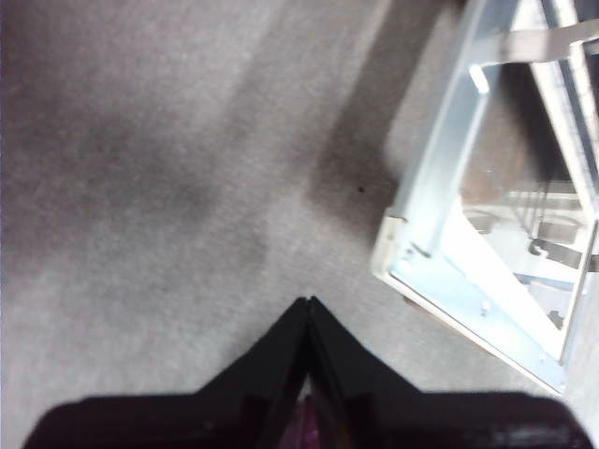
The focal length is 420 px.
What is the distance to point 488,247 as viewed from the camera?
0.201m

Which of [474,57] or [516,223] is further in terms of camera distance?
[516,223]

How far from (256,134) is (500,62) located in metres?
0.098

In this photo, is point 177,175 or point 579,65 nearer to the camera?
point 177,175

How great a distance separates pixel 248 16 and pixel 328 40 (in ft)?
0.135

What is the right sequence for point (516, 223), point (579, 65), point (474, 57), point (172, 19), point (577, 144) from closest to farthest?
point (172, 19)
point (474, 57)
point (579, 65)
point (577, 144)
point (516, 223)

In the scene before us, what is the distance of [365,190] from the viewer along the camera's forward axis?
0.213 meters

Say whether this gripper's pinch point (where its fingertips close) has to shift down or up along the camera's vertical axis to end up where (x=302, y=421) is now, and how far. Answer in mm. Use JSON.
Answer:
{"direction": "down", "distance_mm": 44}

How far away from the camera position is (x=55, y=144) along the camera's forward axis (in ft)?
0.389

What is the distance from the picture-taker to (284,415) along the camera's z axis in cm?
8.6

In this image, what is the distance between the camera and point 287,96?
17.1 centimetres

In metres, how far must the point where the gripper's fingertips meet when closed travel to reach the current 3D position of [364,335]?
0.115

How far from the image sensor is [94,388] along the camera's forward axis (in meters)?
0.135

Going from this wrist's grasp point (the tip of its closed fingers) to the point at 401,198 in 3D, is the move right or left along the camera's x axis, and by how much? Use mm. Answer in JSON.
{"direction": "right", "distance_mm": 30}

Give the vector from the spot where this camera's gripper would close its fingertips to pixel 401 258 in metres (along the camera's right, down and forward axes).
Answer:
(0.030, -0.019, 0.014)

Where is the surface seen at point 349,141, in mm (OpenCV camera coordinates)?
(20, -39, 199)

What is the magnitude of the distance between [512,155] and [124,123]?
0.290m

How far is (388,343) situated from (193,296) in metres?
0.136

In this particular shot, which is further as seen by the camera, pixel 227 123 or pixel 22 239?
pixel 227 123

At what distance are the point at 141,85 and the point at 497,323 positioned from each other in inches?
7.30

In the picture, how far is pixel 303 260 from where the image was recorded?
0.625 ft

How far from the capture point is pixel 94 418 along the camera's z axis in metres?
0.054

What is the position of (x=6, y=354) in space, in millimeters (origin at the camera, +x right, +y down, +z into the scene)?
(-83, 36, 117)

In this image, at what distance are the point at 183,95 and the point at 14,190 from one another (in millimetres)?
57

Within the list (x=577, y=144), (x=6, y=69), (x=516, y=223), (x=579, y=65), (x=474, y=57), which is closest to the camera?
(x=6, y=69)

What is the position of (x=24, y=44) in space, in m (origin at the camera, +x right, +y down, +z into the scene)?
(-0.073, -0.047, 0.110)

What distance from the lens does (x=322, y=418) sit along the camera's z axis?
9.9 cm
